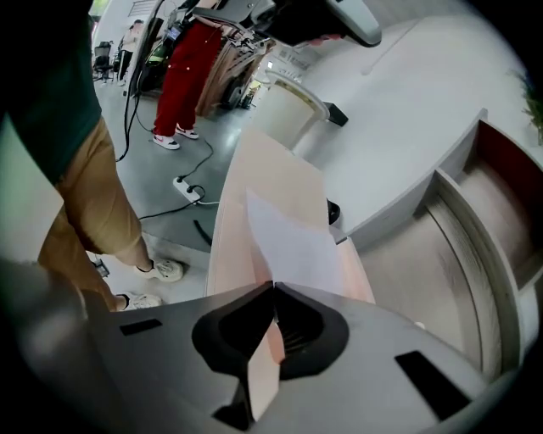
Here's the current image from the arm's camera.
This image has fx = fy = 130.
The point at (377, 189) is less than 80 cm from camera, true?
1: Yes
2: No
1
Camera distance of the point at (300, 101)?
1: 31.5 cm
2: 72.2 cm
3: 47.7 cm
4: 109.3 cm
3
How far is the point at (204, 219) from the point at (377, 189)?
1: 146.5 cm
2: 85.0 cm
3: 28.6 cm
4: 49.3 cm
2
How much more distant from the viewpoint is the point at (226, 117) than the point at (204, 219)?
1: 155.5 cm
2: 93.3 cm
2
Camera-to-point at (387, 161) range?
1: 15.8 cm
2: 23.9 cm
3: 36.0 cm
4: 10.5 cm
3
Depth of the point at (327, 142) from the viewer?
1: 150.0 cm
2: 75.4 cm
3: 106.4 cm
2
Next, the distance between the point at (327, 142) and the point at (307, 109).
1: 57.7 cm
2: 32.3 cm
2
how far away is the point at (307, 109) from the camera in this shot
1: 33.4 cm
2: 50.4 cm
2
